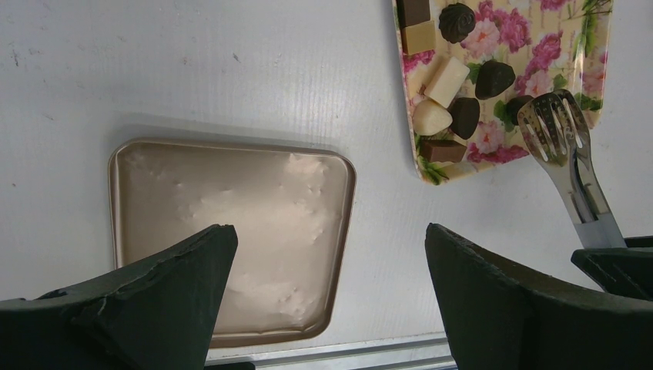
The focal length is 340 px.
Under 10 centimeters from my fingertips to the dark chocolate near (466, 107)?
no

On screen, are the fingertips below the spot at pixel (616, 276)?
no

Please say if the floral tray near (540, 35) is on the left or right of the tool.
right

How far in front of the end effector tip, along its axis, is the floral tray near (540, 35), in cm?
21.8 centimeters

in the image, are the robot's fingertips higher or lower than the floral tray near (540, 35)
lower

